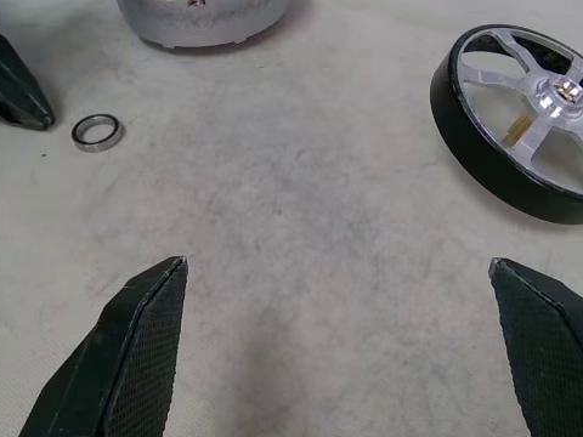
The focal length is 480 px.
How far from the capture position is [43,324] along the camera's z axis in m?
0.129

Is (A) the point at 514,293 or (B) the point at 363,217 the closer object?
(A) the point at 514,293

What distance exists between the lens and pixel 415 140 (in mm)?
173

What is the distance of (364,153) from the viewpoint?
0.168 m

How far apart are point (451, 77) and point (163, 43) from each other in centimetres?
12.6

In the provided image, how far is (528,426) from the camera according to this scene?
8.5 centimetres

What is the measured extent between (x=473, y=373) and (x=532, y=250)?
1.80 inches

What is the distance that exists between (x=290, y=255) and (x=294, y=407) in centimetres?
4.3

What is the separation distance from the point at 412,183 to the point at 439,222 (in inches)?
0.68

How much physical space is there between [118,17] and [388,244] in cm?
17.7

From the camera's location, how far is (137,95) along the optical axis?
0.192m

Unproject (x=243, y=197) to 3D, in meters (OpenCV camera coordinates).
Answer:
(-0.015, -0.007, 0.157)

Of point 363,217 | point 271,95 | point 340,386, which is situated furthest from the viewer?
point 271,95

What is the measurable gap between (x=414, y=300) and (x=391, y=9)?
6.15 inches

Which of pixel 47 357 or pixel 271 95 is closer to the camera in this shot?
pixel 47 357

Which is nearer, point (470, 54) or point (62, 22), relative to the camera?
point (470, 54)

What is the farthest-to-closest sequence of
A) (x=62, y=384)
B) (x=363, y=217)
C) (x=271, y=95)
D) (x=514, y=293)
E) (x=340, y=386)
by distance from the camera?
(x=271, y=95) → (x=363, y=217) → (x=340, y=386) → (x=514, y=293) → (x=62, y=384)

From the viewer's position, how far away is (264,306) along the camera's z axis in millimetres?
132

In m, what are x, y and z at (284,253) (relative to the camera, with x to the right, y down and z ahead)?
(-0.002, 0.010, 0.143)

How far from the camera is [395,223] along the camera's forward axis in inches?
5.87

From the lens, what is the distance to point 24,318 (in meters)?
0.130

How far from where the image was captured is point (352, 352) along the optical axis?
124mm

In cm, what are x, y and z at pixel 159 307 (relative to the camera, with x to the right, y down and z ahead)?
(-2.4, 1.6, 8.7)
